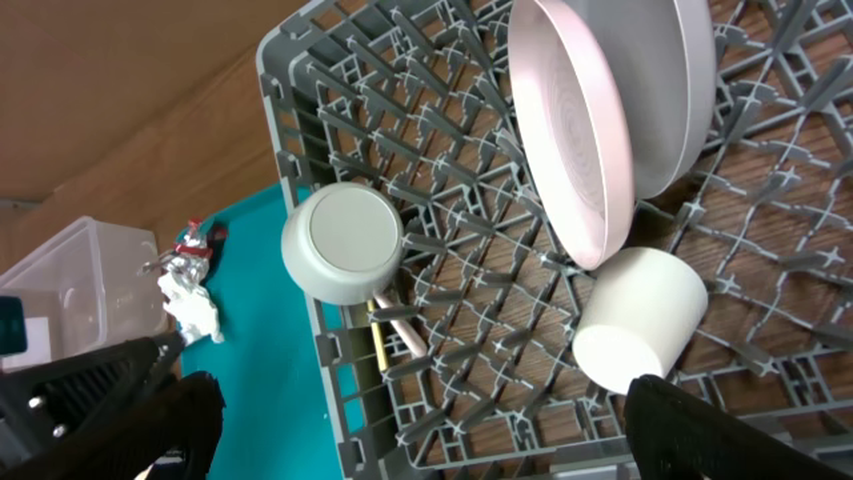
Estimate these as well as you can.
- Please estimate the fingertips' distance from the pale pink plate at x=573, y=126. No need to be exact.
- 12 in in a straight line.
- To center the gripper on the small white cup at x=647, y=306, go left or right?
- Right, that's it.
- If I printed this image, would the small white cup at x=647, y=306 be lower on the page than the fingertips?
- No.
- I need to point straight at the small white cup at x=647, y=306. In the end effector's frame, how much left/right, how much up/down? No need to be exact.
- Move the gripper 6 in right and 3 in down.
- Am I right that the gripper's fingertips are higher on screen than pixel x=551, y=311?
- No.
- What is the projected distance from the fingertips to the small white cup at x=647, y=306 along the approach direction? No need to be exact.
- Approximately 6 in.
